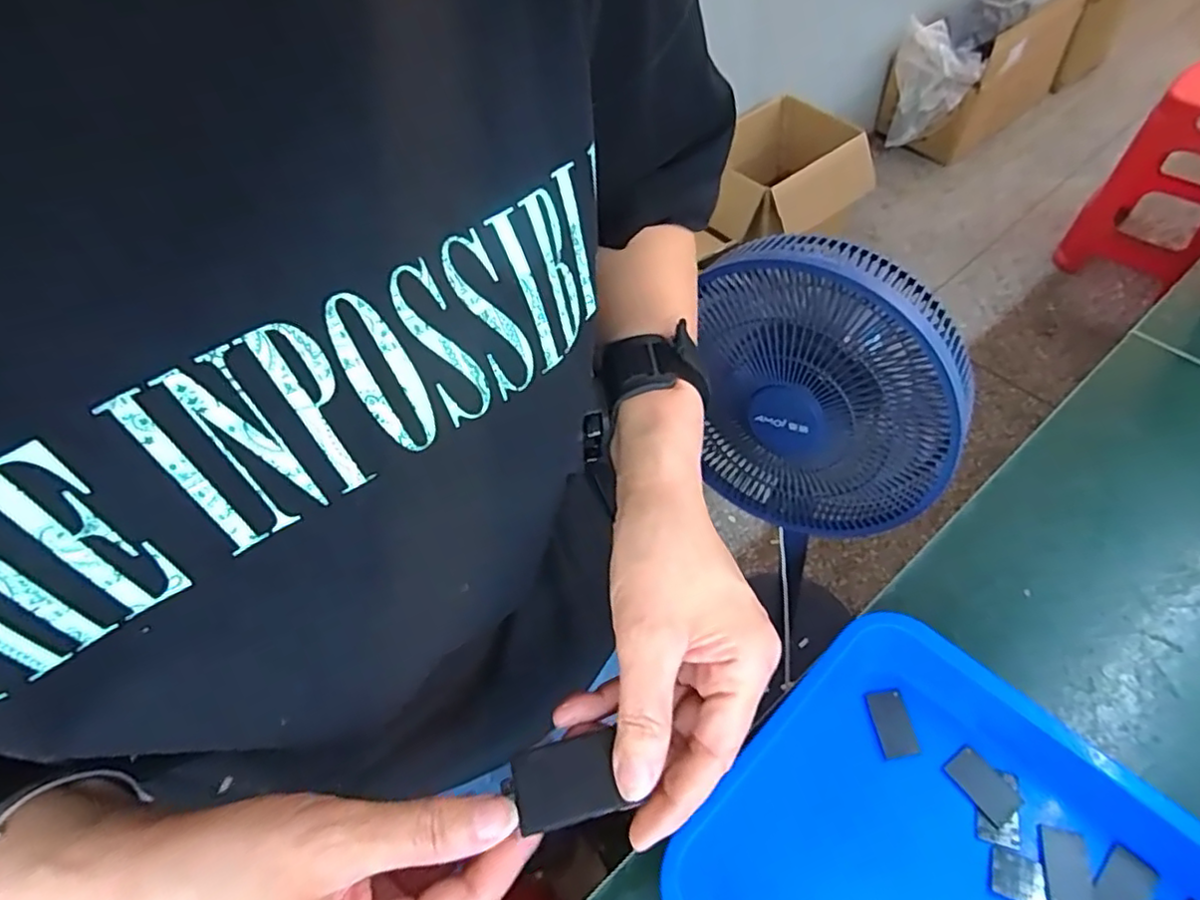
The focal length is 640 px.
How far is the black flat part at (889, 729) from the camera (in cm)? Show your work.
Opposite edges: (881, 690), (903, 757)
Physical size ≈ 5.4 cm
Apparent size = √((903 − 881)² + (757 − 690)²) = 71 px
Depth = focal length × physical size / apparent size = 640 × 5.4 / 71 = 48.7 cm
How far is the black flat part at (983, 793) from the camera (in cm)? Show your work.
Opposite edges: (956, 752), (1014, 814)
Physical size ≈ 6.1 cm
Apparent size = √((1014 − 956)² + (814 − 752)²) = 85 px
Depth = focal length × physical size / apparent size = 640 × 6.1 / 85 = 45.9 cm
